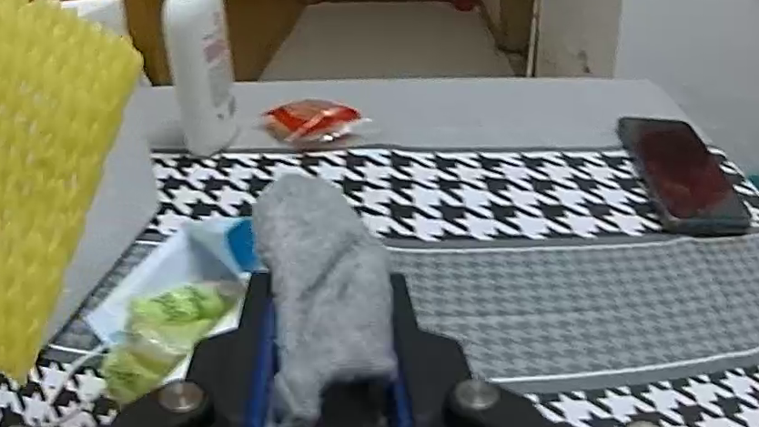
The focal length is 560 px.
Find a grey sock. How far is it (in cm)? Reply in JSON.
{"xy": [327, 263], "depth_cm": 11.1}
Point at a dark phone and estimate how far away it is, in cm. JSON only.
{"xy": [696, 198], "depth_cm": 33.7}
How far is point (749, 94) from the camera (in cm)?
122.9
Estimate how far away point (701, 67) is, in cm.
122.6
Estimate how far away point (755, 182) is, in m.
1.341
